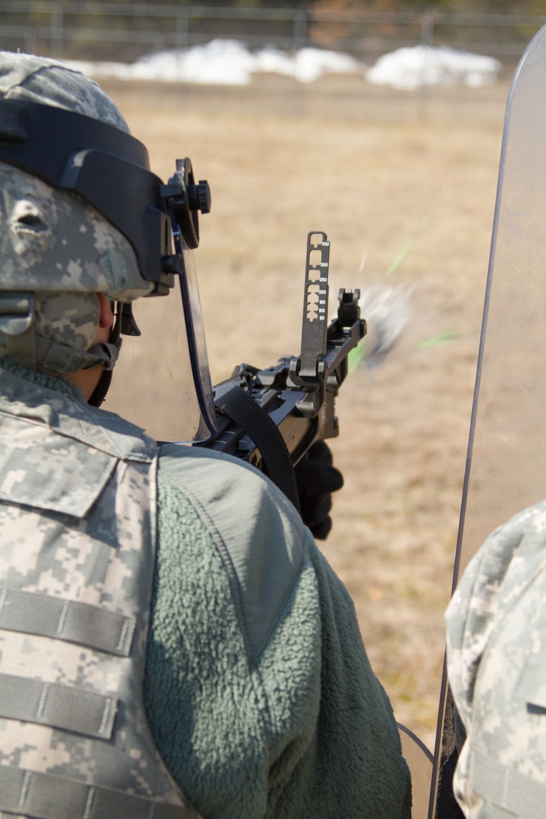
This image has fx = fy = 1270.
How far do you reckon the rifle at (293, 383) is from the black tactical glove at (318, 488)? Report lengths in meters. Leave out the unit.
0.15
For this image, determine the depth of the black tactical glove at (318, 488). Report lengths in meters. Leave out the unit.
1.55
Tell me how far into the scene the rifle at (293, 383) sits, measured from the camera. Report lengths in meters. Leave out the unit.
1.49
